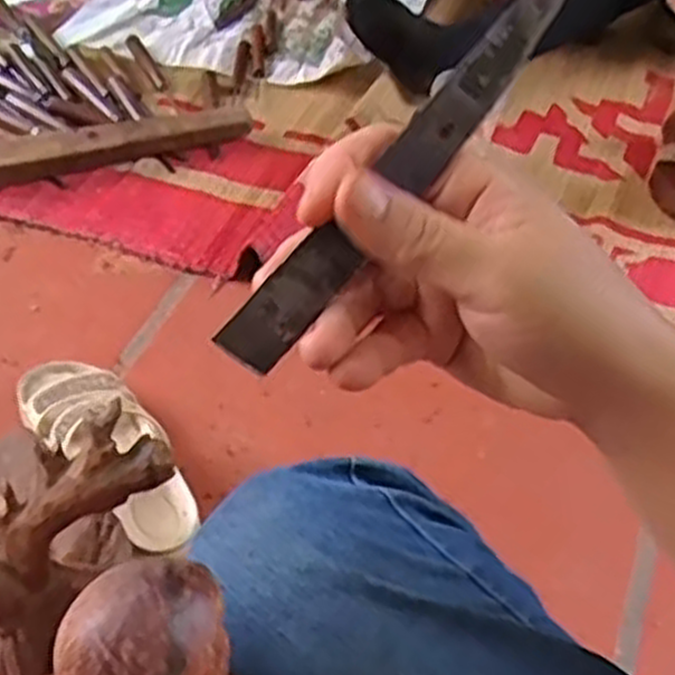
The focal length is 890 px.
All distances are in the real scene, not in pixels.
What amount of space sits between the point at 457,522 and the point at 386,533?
0.138 ft

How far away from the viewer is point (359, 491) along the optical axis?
37.6cm

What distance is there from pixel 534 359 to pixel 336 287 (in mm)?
65

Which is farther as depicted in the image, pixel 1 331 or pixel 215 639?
pixel 1 331

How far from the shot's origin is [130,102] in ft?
3.60

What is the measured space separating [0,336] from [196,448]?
236 mm

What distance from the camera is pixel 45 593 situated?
11.69 inches

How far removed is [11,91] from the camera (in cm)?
109.4

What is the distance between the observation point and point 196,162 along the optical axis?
106.1cm

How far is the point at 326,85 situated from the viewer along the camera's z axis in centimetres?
117.3

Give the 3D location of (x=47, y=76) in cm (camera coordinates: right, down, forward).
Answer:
(-35.9, -32.2, 111.7)

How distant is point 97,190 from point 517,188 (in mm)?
799

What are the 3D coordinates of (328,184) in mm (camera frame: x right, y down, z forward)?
(-3, -45, 267)

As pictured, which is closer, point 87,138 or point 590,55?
point 87,138

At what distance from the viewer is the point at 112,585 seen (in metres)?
0.27

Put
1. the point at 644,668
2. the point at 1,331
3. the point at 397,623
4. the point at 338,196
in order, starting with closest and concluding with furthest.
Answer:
1. the point at 338,196
2. the point at 397,623
3. the point at 644,668
4. the point at 1,331

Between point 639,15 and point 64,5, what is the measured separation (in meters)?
0.81

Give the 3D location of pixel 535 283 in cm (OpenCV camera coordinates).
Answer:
(6.0, -1.6, 26.9)

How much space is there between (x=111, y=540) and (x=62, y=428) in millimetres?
135

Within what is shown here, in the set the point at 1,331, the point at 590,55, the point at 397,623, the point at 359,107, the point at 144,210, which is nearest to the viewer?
the point at 397,623

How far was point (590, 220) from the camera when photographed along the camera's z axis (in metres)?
1.05

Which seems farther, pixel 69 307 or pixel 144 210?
pixel 144 210

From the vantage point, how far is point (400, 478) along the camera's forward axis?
1.283ft
